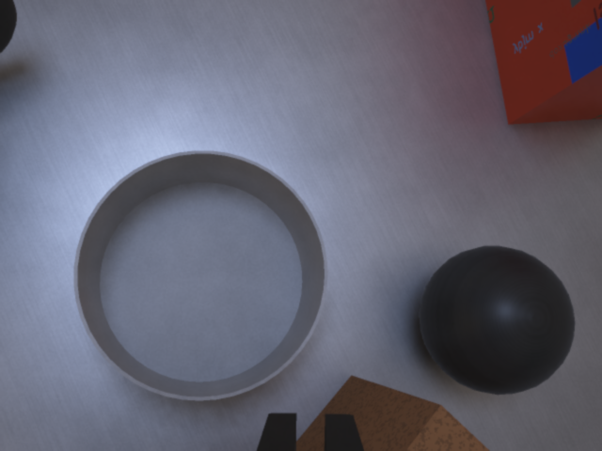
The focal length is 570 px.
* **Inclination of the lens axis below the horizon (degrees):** 76
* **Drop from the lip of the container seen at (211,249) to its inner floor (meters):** 0.03
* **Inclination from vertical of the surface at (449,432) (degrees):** 90
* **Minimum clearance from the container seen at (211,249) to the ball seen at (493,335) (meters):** 0.04
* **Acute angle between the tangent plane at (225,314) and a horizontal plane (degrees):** 0
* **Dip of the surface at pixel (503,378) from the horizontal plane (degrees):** 51
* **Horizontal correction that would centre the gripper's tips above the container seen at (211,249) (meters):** 0.04
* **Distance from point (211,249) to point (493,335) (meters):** 0.11
